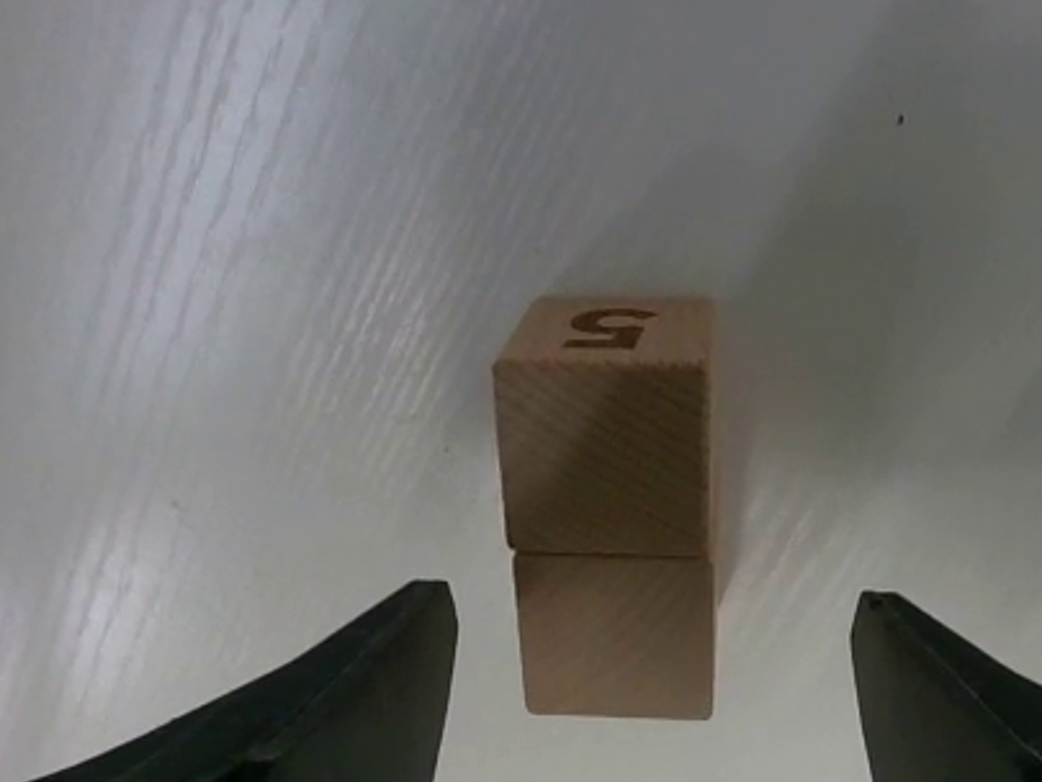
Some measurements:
How wide is the wood block tower near (600,379) where the fingers would close on it in centimeters? 3.0 cm.
Distance of the wood block tower near (600,379) from the lens in centimeters? 13.4 cm.
Give an estimate of the overall length of the wood block tower near (600,379). (Unit: centimeters) 6.3 cm.
